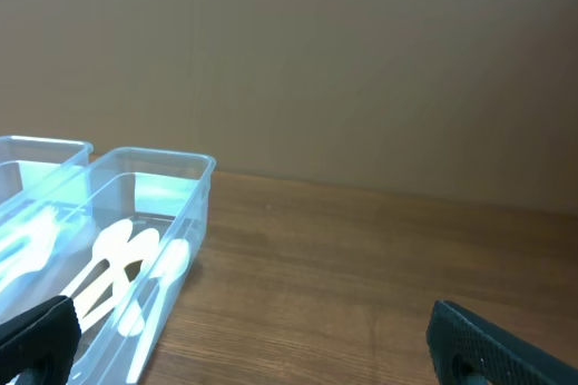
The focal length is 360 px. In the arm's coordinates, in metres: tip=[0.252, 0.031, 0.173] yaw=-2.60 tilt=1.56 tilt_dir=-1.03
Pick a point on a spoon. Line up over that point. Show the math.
Spoon: pixel (114, 236)
Where the gripper would land: below the picture
Error right in the picture ≈ -0.149 m
Error up in the picture ≈ 0.275 m
Picture right, in the arm's axes = (cos(yaw), sin(yaw)) = (cos(-2.60), sin(-2.60)) = (-0.857, -0.516)
Picture up, in the arm's axes = (-sin(yaw), cos(yaw)) = (0.516, -0.857)
Move = error right · picture right + error up · picture up = -0.149 · (-0.857, -0.516) + 0.275 · (0.516, -0.857) = (0.270, -0.159) m
Goal = tip + move = (0.252, 0.031) + (0.270, -0.159) = (0.522, -0.128) m
Length of the move = √(0.270² + (-0.159)²) = 0.313 m
Lined up to begin with (within 0.02 m)? 0.313 ≥ 0.02, so no
